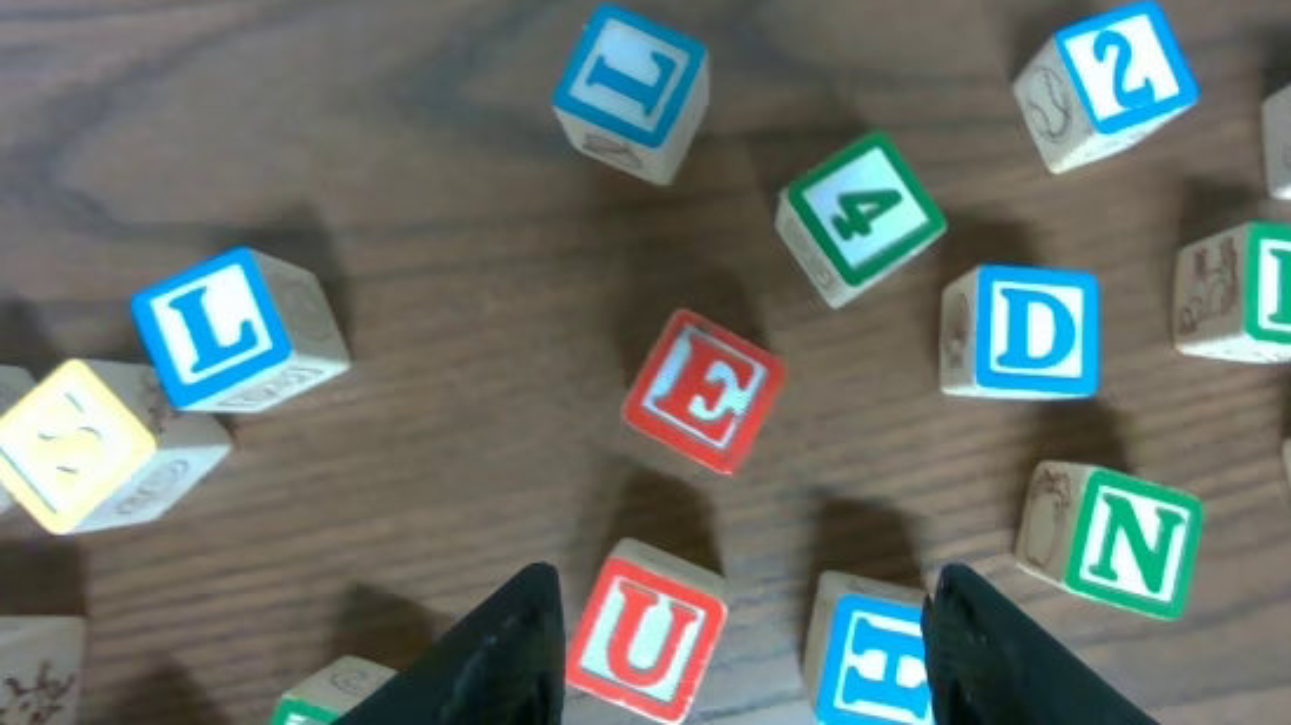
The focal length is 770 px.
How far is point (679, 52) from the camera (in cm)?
18.9
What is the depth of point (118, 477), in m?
0.172
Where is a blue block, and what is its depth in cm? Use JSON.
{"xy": [1038, 301], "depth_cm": 18.4}
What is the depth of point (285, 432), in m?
0.204
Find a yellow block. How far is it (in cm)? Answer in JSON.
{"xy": [66, 444], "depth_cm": 17.2}
